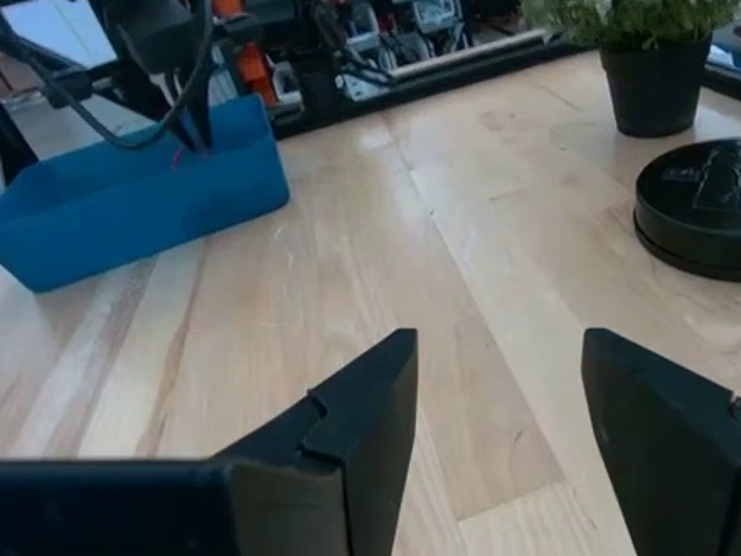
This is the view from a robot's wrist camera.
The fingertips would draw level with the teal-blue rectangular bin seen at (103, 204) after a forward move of 0.328 meters.
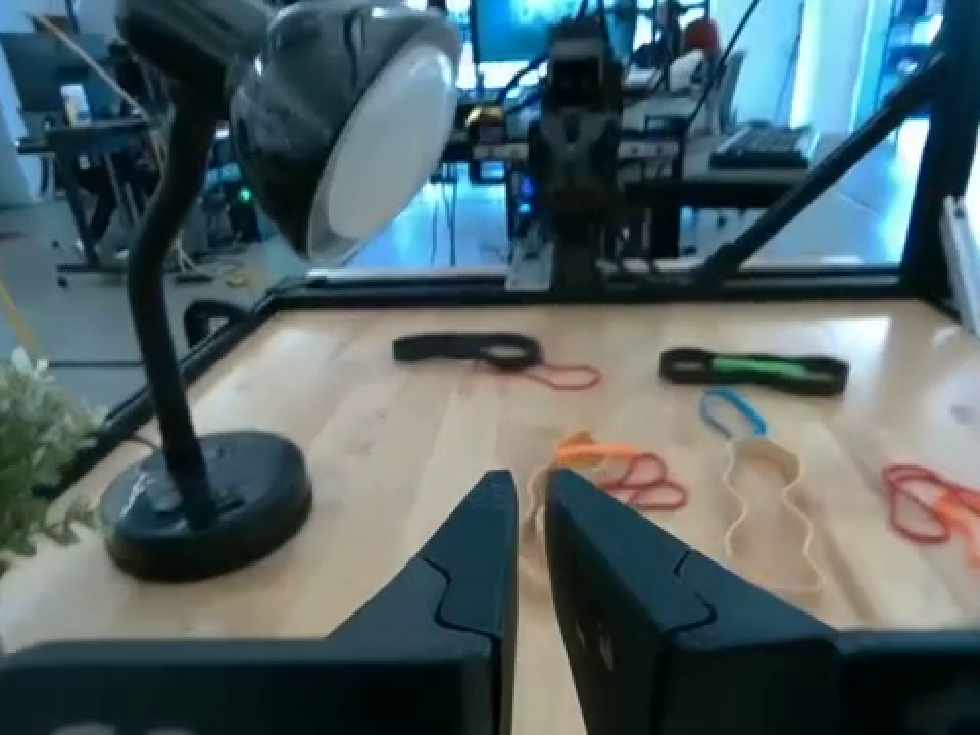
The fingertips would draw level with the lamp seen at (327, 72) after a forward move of 0.199 meters.
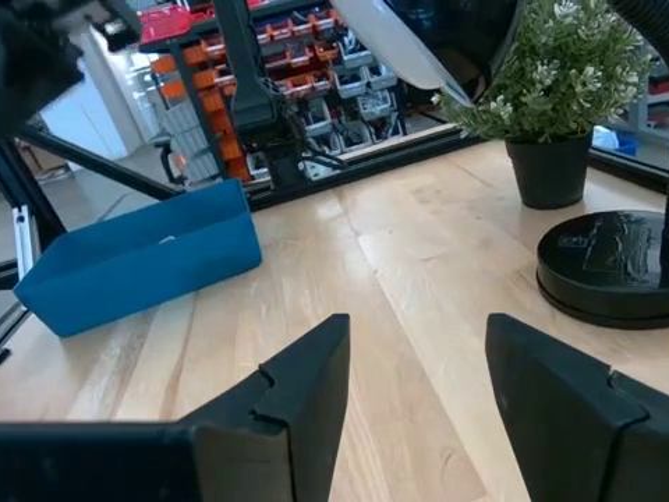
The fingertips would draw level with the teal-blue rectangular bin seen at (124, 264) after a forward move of 0.334 meters.
